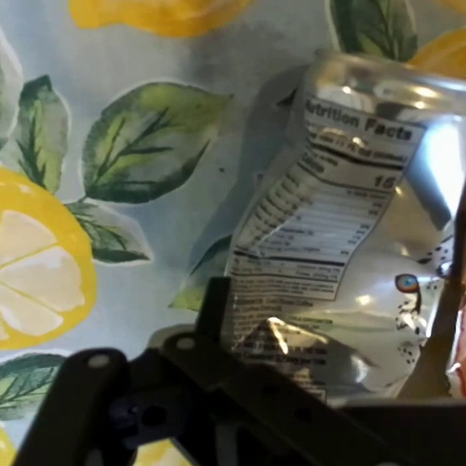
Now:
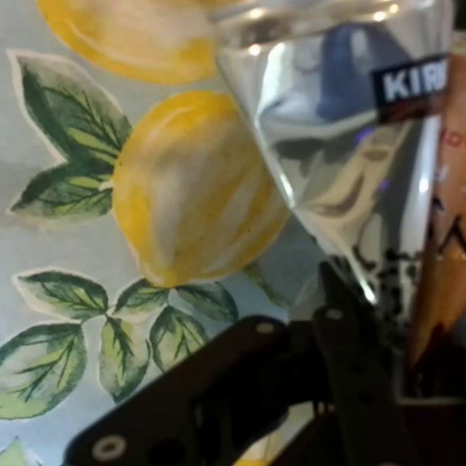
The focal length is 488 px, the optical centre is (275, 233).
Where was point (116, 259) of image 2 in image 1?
hidden
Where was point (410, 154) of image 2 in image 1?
out of view
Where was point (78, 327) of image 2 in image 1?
hidden
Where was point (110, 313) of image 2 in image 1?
hidden
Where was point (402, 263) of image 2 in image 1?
moved
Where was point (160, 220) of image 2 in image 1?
hidden
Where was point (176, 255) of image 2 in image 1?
hidden
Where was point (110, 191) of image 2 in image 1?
hidden
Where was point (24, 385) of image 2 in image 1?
hidden
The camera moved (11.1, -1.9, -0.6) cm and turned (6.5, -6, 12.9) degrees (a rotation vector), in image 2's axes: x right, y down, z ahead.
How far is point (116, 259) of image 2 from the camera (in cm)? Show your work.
Match in image 1: hidden, so can't triangulate
Estimated depth ≈ 19.7 cm
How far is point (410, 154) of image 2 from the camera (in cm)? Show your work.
Match in image 1: out of view, so can't triangulate
Estimated depth ≈ 11.8 cm
